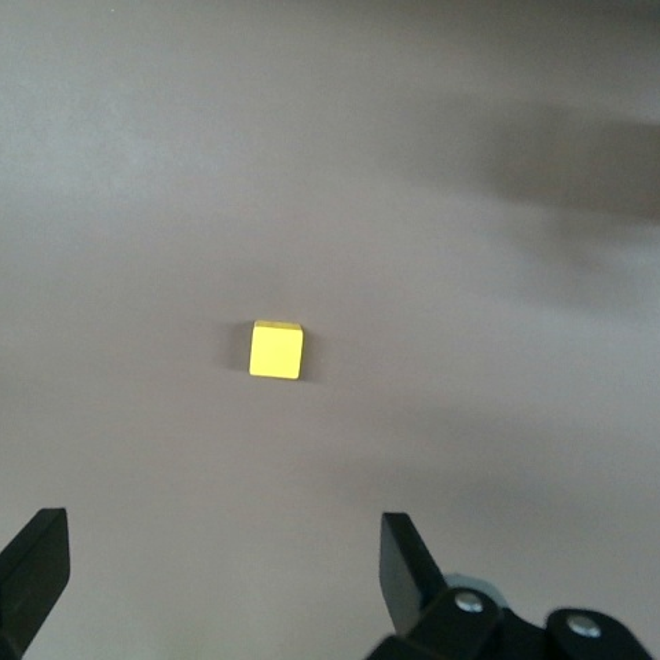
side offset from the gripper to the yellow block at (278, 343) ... Right 28 mm.
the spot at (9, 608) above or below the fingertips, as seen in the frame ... Below.
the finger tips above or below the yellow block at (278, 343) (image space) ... Below.
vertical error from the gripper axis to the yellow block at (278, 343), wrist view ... Up 5 mm.
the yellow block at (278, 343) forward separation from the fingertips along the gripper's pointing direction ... 376 mm.
